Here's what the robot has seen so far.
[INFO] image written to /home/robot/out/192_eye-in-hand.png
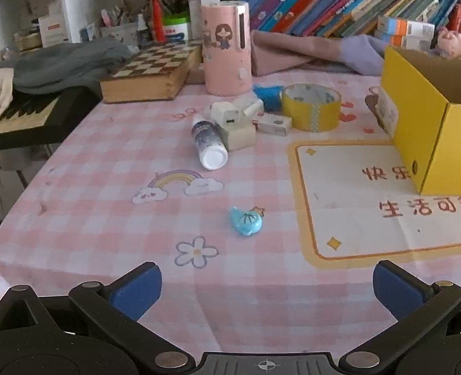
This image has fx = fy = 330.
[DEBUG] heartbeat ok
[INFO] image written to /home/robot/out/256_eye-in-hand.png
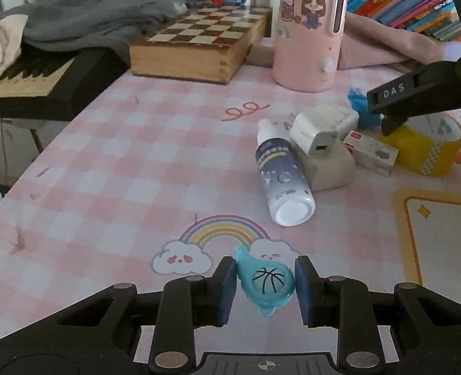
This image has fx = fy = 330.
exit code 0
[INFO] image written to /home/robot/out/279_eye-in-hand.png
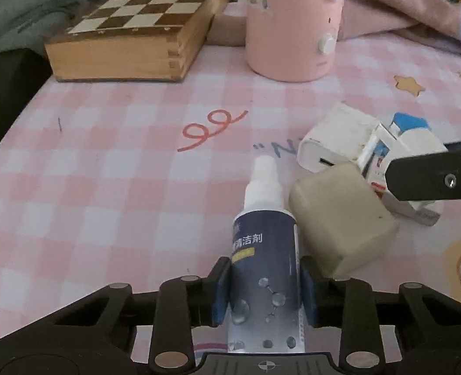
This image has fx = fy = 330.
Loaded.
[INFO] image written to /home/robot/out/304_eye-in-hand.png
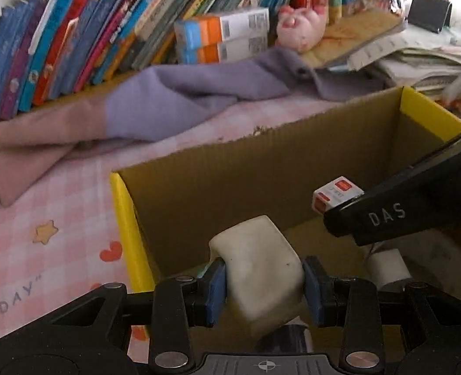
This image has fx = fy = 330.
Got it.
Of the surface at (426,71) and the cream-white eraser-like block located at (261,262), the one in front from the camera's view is the cream-white eraser-like block located at (261,262).
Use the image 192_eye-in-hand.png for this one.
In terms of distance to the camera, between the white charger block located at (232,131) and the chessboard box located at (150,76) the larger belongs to the chessboard box.
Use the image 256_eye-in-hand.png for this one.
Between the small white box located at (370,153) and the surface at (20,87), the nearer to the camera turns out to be the small white box located at (370,153).
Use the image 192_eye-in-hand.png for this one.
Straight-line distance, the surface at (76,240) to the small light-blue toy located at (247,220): 18.0 centimeters.
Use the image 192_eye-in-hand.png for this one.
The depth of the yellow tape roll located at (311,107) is 42.7 centimeters.
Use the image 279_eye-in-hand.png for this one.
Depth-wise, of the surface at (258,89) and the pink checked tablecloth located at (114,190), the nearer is the pink checked tablecloth located at (114,190).
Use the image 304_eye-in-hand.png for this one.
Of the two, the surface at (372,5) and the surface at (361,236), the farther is the surface at (372,5).
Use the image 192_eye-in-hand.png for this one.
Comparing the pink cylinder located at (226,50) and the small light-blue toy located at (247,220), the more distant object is the pink cylinder.
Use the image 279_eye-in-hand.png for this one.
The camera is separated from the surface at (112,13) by 29.1 centimeters.
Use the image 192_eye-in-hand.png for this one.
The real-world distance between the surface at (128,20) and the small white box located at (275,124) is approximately 65.8 centimeters.
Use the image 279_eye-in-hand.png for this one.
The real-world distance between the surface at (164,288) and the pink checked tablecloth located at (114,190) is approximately 13.1 centimeters.
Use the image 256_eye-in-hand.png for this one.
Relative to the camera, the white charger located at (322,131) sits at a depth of 24.8 centimeters.
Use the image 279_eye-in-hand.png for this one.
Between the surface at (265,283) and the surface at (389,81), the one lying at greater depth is the surface at (389,81).
